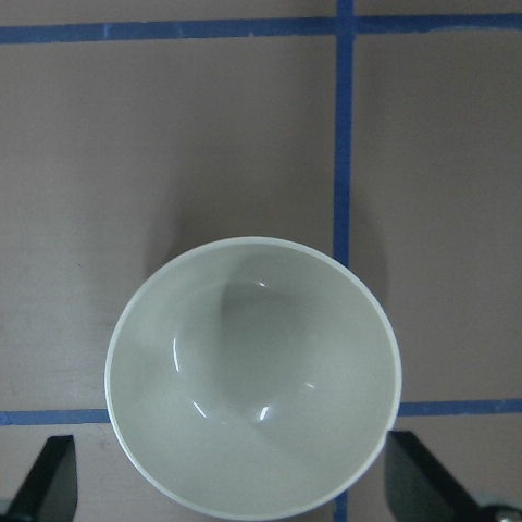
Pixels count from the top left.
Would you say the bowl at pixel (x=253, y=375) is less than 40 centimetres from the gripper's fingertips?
Yes
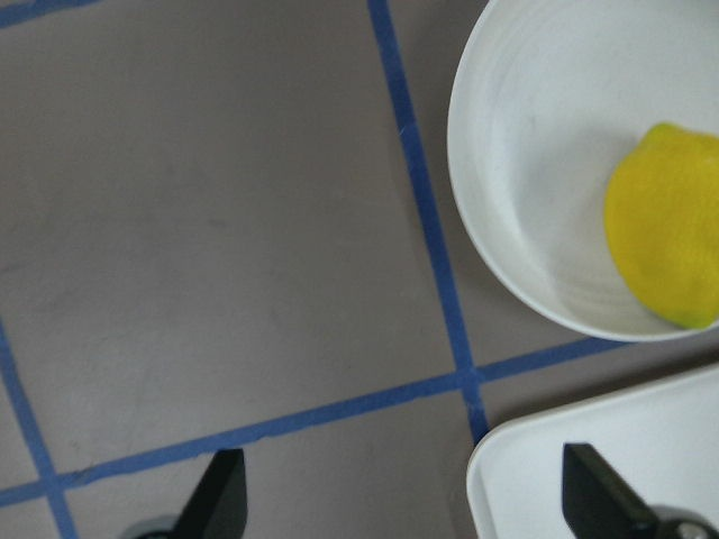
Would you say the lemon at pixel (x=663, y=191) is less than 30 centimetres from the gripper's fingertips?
Yes
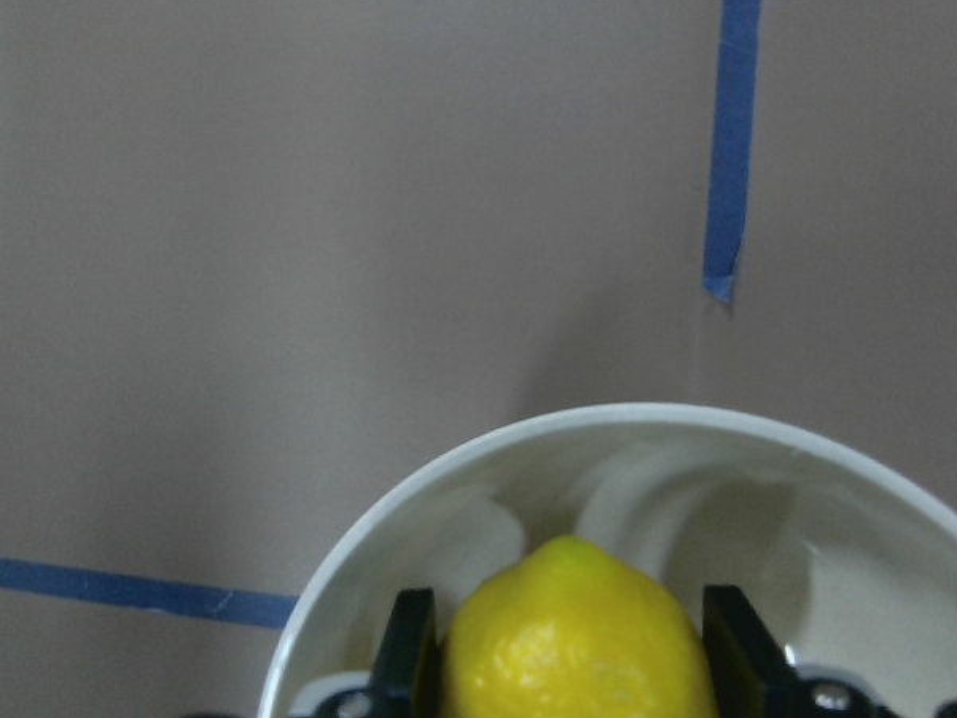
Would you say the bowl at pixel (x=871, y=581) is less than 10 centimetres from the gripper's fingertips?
Yes
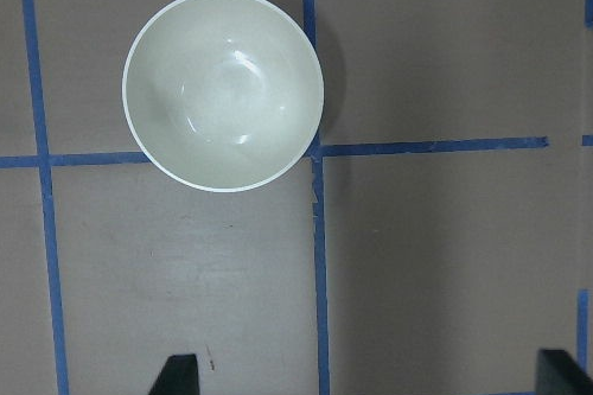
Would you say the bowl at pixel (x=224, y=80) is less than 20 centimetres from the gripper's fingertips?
No
